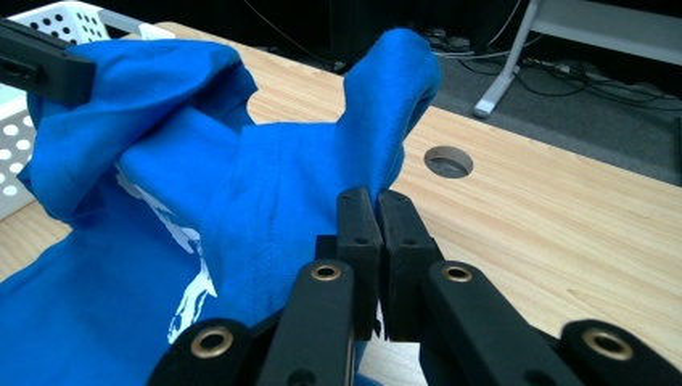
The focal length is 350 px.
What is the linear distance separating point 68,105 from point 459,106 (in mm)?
1514

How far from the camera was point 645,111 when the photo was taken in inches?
58.34

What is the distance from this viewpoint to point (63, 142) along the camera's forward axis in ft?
0.561

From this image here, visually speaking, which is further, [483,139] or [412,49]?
[483,139]

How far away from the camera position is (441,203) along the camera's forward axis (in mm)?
321

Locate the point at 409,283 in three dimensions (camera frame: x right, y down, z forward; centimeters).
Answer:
(1.4, 1.9, 7.2)

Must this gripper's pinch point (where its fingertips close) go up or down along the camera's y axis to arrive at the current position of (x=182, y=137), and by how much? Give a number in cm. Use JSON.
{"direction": "up", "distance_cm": 3.5}

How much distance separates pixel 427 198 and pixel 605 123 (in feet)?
5.005

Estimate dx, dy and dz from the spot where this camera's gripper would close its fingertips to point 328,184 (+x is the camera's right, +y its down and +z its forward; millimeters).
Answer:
(-13, -10, 12)

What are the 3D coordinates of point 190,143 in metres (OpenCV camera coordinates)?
(-0.077, -0.025, 0.179)

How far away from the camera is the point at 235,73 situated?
207 millimetres

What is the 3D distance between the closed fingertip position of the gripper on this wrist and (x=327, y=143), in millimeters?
43

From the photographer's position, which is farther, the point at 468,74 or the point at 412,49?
the point at 468,74

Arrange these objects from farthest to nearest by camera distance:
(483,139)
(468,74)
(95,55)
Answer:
(468,74) → (483,139) → (95,55)

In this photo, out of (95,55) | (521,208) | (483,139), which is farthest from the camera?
(483,139)

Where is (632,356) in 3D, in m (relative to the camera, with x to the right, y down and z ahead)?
(0.043, 0.024, 0.051)

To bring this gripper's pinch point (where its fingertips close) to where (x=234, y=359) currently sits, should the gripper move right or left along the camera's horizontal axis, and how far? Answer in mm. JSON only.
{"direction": "left", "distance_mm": 25}

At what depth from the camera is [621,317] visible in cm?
24.7

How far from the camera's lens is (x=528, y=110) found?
1485mm

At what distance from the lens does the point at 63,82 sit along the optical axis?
6.49 inches

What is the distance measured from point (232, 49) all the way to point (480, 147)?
0.277 m

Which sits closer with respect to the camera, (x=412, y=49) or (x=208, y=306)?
(x=412, y=49)

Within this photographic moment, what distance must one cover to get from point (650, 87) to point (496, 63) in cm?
68.0

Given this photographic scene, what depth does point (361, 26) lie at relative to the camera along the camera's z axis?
1.648m

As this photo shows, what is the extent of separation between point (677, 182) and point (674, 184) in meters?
0.016

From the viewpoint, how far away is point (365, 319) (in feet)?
0.237

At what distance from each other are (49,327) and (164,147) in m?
0.170
